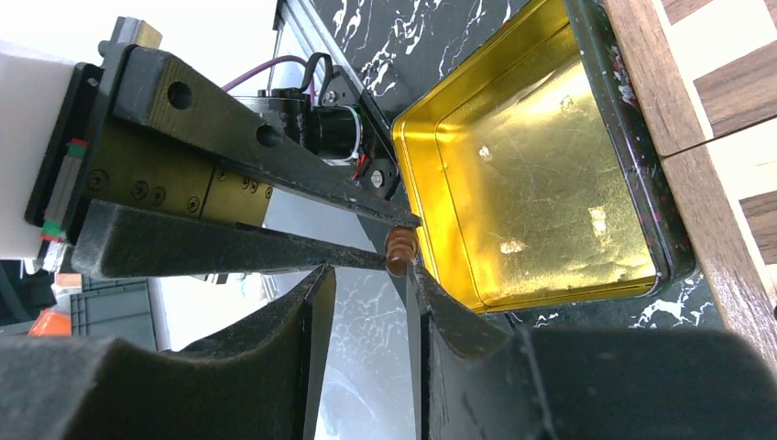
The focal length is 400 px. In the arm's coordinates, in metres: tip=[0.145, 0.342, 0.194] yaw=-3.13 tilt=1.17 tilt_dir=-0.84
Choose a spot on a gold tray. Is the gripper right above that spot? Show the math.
Gold tray: pixel (532, 238)
Spot straight below the gripper: (609, 234)
Gap right in the image ≈ -0.055 m
Gap up in the image ≈ -0.010 m
Image right, in the arm's axes = (cos(yaw), sin(yaw)) = (cos(-3.13), sin(-3.13)) = (-1.000, -0.012)
Image up, in the arm's axes = (-sin(yaw), cos(yaw)) = (0.012, -1.000)
Move = gap right × image right + gap up × image up = -0.055 × (-1.000, -0.012) + (-0.010) × (0.012, -1.000) = (0.055, 0.011) m
Goal = tip + move = (0.145, 0.342) + (0.055, 0.011) = (0.200, 0.353) m
Distance to move = √(0.055² + 0.011²) = 0.056 m
Lined up (within 0.02 m)? 0.056 ≥ 0.02, so no
